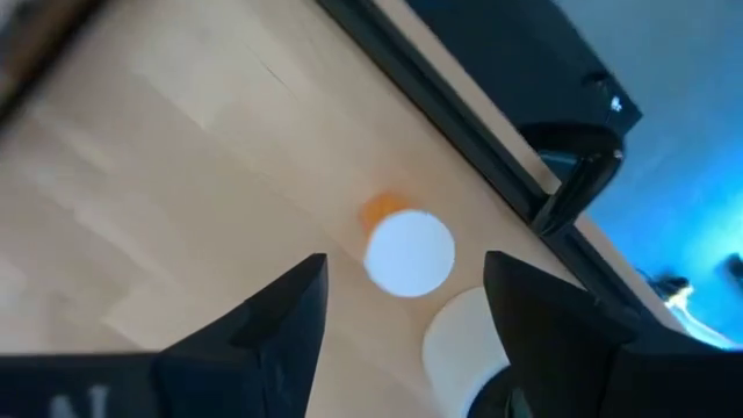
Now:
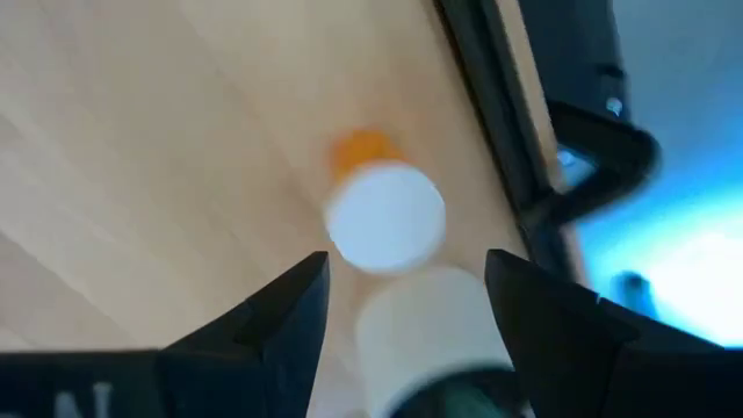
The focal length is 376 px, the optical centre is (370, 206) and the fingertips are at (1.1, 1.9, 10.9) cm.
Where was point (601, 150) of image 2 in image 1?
[576, 150]
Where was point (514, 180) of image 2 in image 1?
[514, 198]
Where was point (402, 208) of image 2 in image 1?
[418, 239]
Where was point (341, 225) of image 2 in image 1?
[378, 265]
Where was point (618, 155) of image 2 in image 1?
[587, 149]
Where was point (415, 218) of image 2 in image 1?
[431, 245]
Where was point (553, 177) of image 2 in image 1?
[545, 185]
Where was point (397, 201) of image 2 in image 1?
[413, 235]
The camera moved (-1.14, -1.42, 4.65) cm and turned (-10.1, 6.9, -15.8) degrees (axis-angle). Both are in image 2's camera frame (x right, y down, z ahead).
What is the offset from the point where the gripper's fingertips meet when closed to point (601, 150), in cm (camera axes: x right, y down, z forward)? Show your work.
Same point in image 1: (576, 150)
Lens distortion: small
With the camera's turn undone = (576, 150) rotated by (10.1, -6.9, 15.8) degrees = (542, 138)
Parallax in x = 542 − 601 = -59 px
Pixels from centre = 542 − 370 = 172 px
Depth = (focal length × move right − pixels from centre × move ahead) / parallax = (376 × (-1.14) − 172 × 4.65) / (-59) = (-428.64 − 799.8) / (-59) = -1228.44 / (-59) = 20.8 cm
Right of the camera ≈ 12.9 cm
Down from the camera ≈ -3.2 cm
From the fingertips = (right, down, depth) − fingertips = (12.9, -3.2, 20.8) − (1.1, 1.9, 10.9) = (11.8, -5.1, 9.9) cm
If I closed now, would that point be between the fingertips? no
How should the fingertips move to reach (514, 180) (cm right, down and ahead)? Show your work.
Same point in image 1: (514, 198)
Lens distortion: small
With the camera's turn undone = (514, 198) rotated by (10.1, -6.9, 15.8) degrees = (472, 166)
Parallax in x = 472 − 514 = -42 px
Pixels from centre = 472 − 370 = 102 px
Depth = (focal length × move right − pixels from centre × move ahead) / parallax = (376 × (-1.14) − 102 × 4.65) / (-42) = (-428.64 − 474.3) / (-42) = -902.94 / (-42) = 21.5 cm
Right of the camera = (x − centre x) × depth / focal length = (514 − 370) × 21.5 / 376 = 8.2 cm
Down from the camera = (y − centre y) × depth / focal length = (180 − 206) × 21.5 / 376 = -1.5 cm
From the fingertips = (right, down, depth) − fingertips = (8.2, -1.5, 21.5) − (1.1, 1.9, 10.9) = (7.1, -3.4, 10.6) cm
If I closed now, would that point be between the fingertips? no
